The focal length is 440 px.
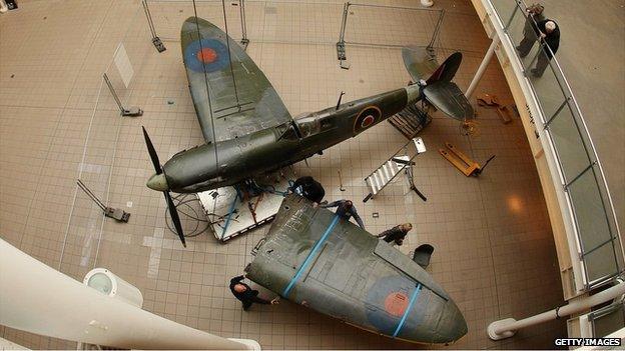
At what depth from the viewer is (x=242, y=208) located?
9.52m

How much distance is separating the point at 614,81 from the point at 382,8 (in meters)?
7.24

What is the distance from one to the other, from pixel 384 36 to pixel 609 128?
691 cm

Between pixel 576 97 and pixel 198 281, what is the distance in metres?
8.04

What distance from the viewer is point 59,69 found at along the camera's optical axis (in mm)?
11914

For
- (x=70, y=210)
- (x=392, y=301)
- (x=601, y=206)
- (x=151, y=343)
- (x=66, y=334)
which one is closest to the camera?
(x=66, y=334)

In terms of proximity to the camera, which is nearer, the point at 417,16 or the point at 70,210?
the point at 70,210

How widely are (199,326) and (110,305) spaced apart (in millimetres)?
5595

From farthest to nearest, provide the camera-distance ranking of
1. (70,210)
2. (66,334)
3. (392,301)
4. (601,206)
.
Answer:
(70,210), (392,301), (601,206), (66,334)

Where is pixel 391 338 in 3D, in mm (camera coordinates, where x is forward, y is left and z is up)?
(8164, -1460, -3032)

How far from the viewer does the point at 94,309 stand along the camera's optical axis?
320cm

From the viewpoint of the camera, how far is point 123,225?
954cm

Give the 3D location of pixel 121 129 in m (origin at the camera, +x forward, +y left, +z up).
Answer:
(10.69, 4.64, 1.12)

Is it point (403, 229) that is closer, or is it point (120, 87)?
point (403, 229)

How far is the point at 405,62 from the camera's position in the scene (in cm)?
1069

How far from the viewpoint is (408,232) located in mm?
9625

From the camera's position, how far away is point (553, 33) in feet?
24.7

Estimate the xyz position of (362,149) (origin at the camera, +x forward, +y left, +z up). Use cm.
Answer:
(1084, -122, 64)

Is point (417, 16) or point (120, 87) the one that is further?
point (417, 16)

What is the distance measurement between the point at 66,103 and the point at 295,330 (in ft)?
26.8

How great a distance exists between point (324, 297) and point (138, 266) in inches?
159

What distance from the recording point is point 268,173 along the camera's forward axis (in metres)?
9.31

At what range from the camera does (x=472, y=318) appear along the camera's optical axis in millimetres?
8906
